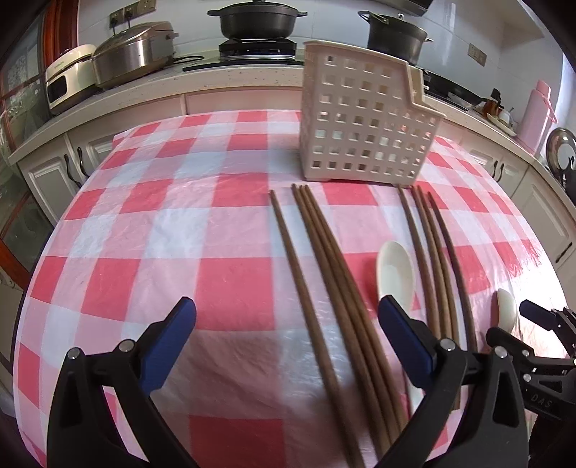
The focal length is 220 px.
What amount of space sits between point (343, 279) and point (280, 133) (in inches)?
10.01

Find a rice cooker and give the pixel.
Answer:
(133, 50)

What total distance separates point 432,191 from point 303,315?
244mm

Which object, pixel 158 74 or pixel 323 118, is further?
pixel 158 74

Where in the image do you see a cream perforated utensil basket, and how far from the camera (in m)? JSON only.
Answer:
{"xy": [364, 118], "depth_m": 0.177}

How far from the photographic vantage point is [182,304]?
99 millimetres

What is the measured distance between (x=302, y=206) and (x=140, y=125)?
43.9 cm

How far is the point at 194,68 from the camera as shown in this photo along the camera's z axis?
1.129 feet

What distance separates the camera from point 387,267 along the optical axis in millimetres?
145

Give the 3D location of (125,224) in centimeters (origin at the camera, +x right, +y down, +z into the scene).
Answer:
(-16.3, -1.3, 18.1)

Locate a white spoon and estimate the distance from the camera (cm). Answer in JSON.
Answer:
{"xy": [395, 270], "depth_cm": 14.5}

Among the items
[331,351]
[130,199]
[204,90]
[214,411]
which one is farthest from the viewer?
[204,90]

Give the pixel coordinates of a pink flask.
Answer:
(538, 115)

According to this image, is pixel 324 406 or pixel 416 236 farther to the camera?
pixel 416 236

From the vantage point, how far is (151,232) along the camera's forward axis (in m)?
0.177

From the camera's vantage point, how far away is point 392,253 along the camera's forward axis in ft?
0.481

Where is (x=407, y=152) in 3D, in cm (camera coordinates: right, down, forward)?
(13.0, -9.2, 20.3)

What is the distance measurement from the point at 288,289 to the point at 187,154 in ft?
0.765

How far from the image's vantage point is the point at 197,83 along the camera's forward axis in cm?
32.0

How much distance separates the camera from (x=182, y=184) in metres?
0.223

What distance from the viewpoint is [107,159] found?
0.275 metres
